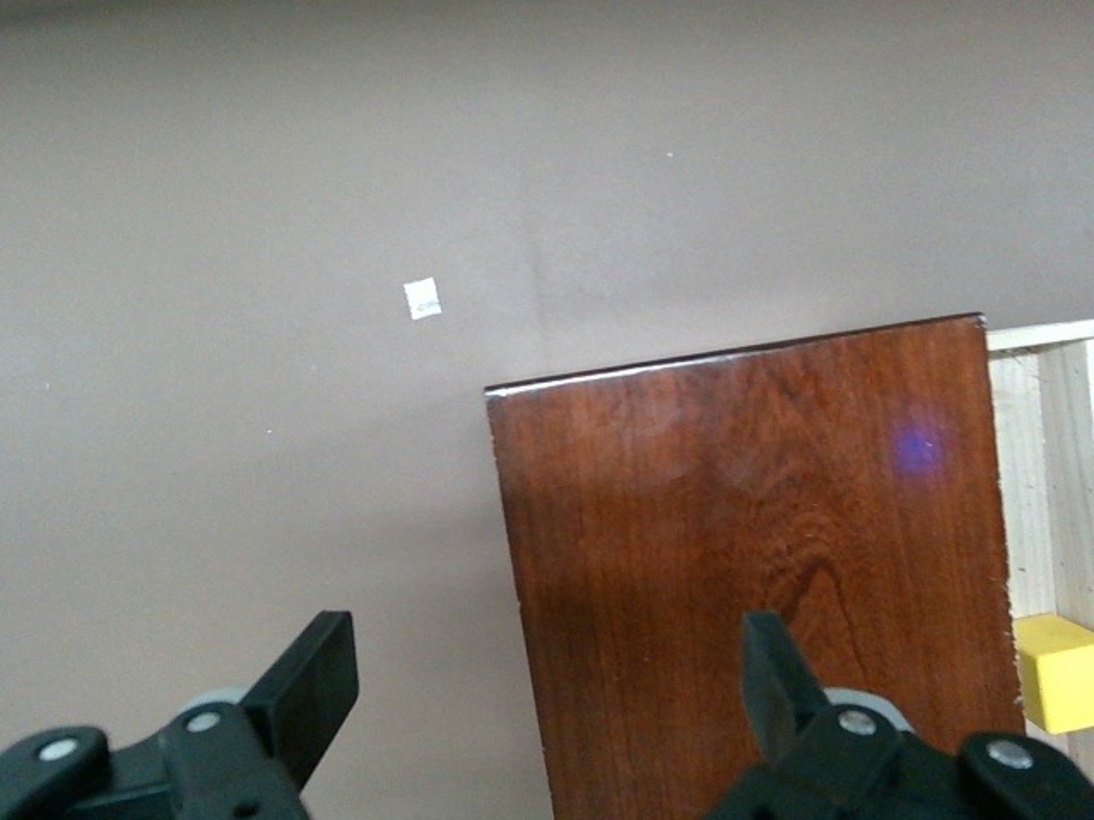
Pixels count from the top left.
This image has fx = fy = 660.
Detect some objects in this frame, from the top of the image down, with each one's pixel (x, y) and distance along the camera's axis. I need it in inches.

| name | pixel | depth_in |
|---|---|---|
| white paper piece | [423, 298] | 21.5 |
| white wooden box | [1041, 376] | 16.7 |
| brown wooden board | [845, 487] | 13.4 |
| yellow block | [1055, 653] | 15.5 |

